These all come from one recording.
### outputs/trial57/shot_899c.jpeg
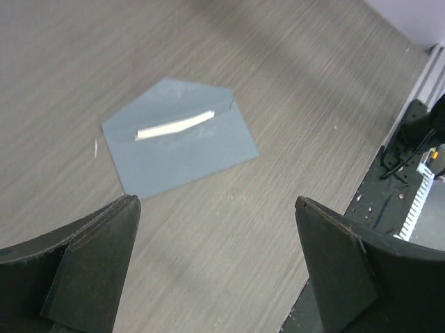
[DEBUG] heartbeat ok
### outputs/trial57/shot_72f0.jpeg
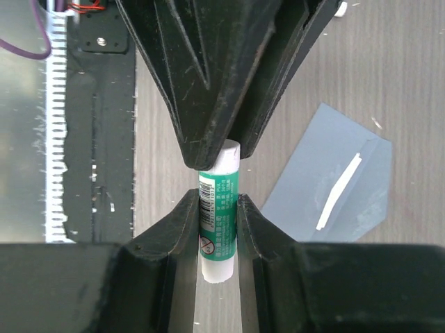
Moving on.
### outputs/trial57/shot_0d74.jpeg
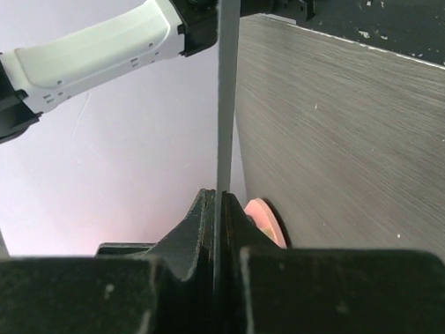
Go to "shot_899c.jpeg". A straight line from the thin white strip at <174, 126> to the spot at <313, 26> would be 15 in long.
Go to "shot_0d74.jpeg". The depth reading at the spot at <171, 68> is 30 in.
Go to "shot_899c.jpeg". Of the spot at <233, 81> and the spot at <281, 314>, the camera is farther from the spot at <233, 81>.
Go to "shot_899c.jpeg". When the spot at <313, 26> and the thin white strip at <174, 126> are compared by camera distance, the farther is the spot at <313, 26>.
